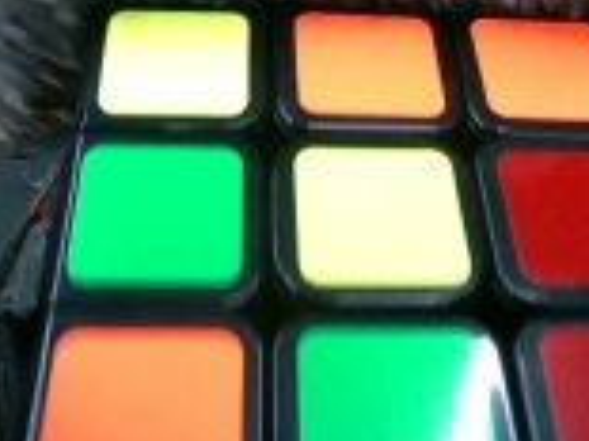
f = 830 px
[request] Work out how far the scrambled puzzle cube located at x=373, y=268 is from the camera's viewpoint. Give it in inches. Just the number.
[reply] 3.0
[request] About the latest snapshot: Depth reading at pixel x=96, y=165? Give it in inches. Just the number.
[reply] 3.2
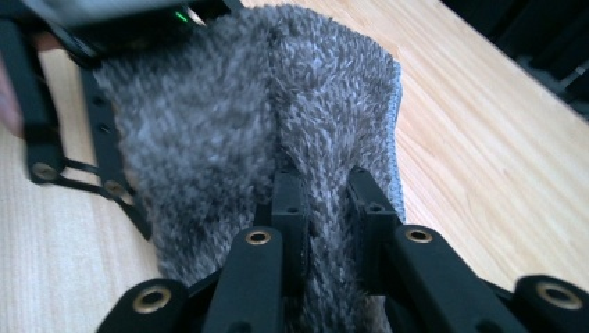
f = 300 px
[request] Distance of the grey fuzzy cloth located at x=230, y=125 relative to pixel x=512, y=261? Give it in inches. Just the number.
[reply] 9.9
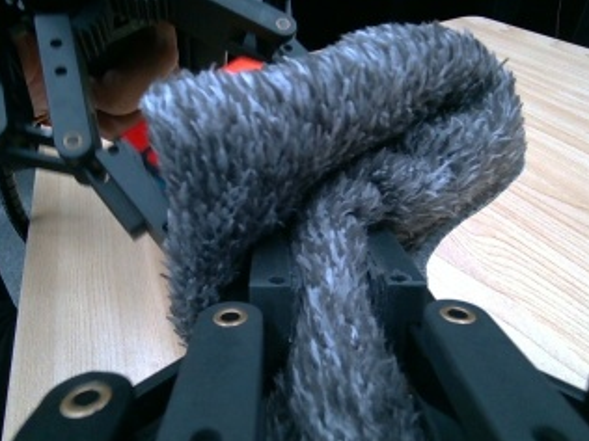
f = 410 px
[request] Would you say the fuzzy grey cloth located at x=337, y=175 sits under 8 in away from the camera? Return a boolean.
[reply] True
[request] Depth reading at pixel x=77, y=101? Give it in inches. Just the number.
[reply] 4.4
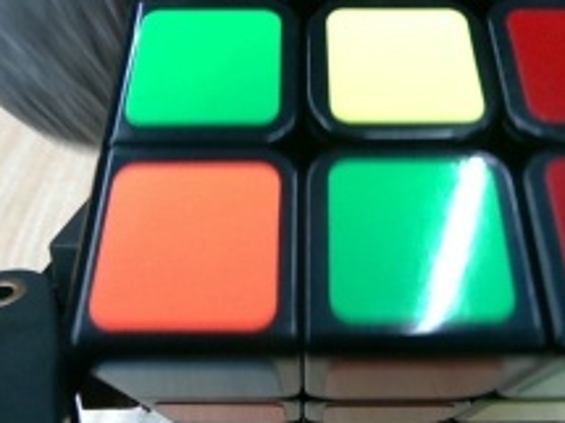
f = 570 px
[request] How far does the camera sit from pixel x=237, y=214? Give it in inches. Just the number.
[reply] 2.5
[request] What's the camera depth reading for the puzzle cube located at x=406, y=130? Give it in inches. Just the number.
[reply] 2.7
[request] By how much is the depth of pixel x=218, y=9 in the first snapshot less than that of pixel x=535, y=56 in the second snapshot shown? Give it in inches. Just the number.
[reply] 63.2
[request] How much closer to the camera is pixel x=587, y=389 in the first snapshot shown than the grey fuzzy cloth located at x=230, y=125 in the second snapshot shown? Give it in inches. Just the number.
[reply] 1.3
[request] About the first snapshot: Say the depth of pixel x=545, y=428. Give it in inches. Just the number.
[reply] 2.6
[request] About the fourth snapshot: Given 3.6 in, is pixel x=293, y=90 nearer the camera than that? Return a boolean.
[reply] True
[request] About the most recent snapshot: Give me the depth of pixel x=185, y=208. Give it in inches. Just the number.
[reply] 2.6
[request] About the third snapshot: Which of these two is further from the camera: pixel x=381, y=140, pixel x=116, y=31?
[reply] pixel x=116, y=31
